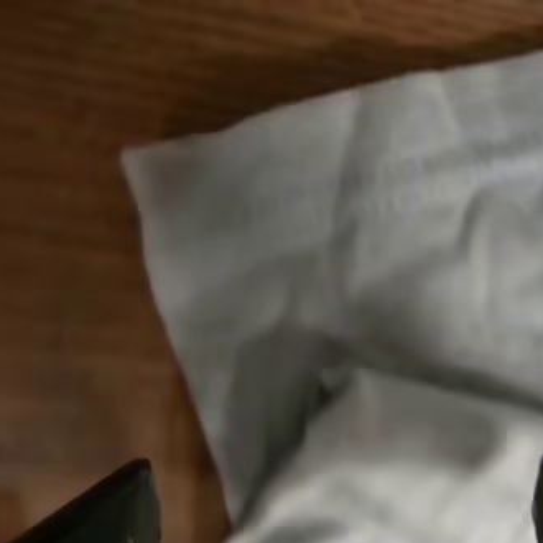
In the wrist cam, what up/down offset separates the end effector's pointing axis from the sleeve seen at (315, 214)? I'd say 0.042 meters up.
Exercise: find the lateral displacement from the fingertips to the sleeve seen at (315, 214). That's 0.006 meters left.
What forward advance puts the fingertips level with the sleeve seen at (315, 214)? About 0.028 meters, forward only.
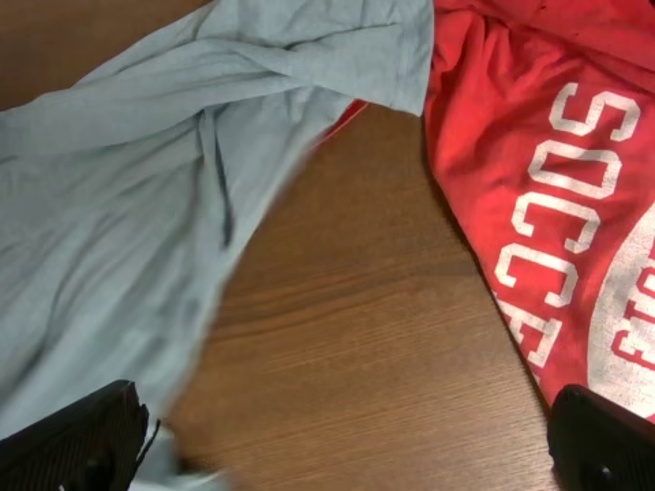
Exercise: find the lateral displacement from the fingertips to the loose red shirt seen at (595, 205). That's 0.149 meters right.
What forward advance puts the fingertips level with the loose red shirt seen at (595, 205)? About 0.179 meters, forward only.
